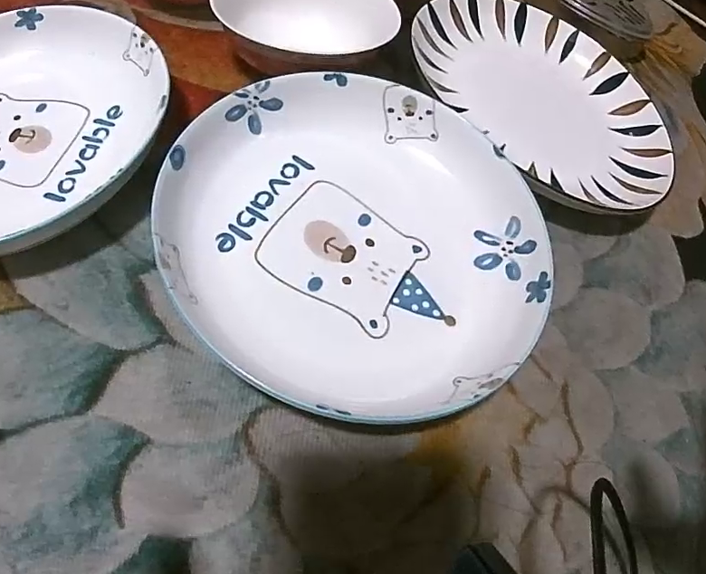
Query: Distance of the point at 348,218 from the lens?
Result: 27.8 cm
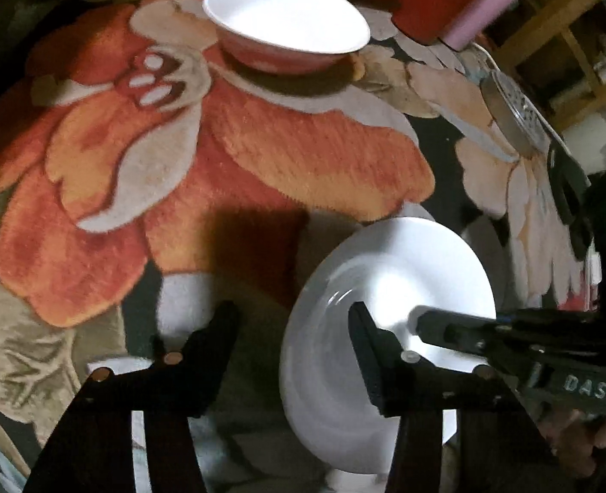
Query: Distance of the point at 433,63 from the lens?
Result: 22.9 cm
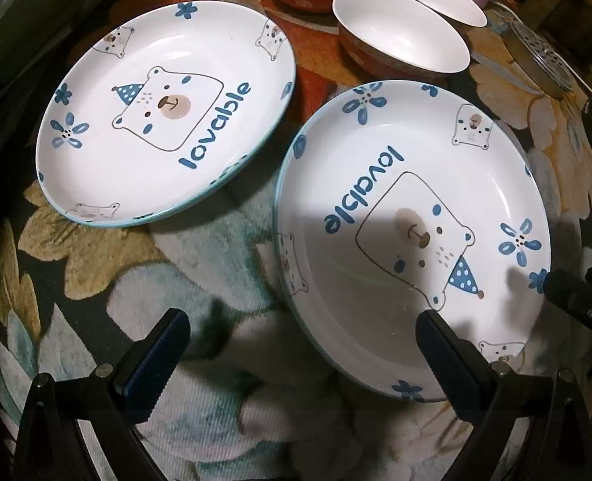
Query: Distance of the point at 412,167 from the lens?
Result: 15.8 cm
